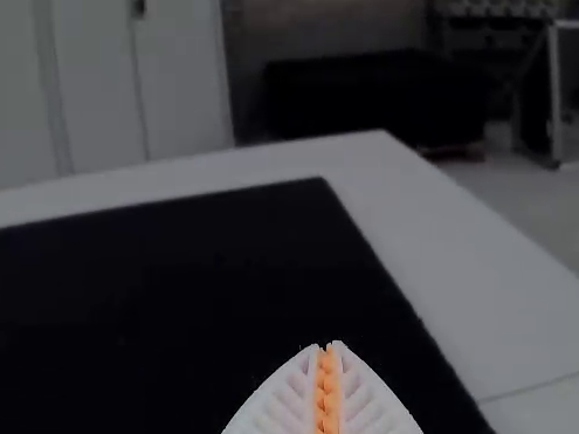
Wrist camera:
depth of the surface at (204, 20)
Use meters. Approx. 3.32m
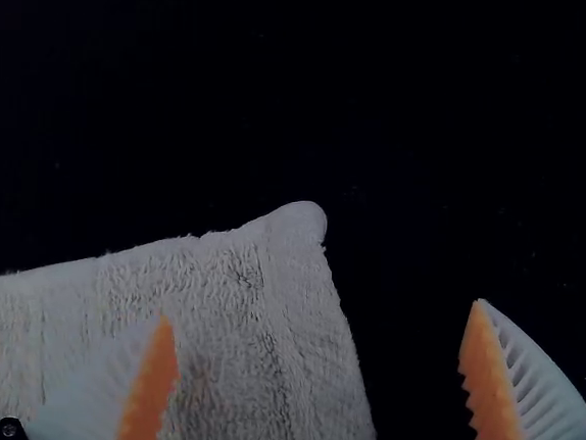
depth of the surface at (119, 283)
Use meters. Approx. 0.14m
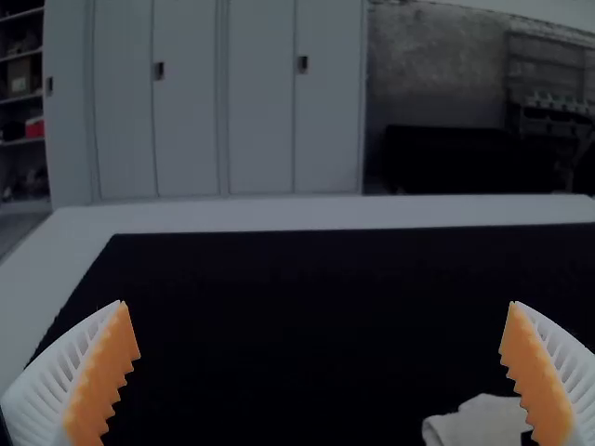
depth of the surface at (421, 78)
Use meters. Approx. 3.93m
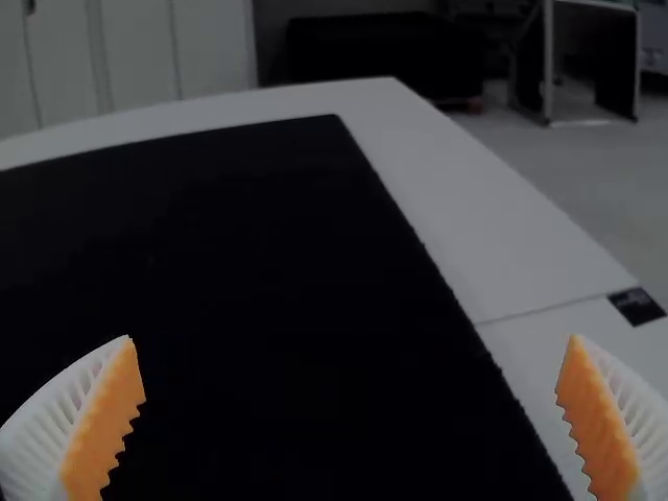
depth of the surface at (518, 167)
Use meters. Approx. 2.67m
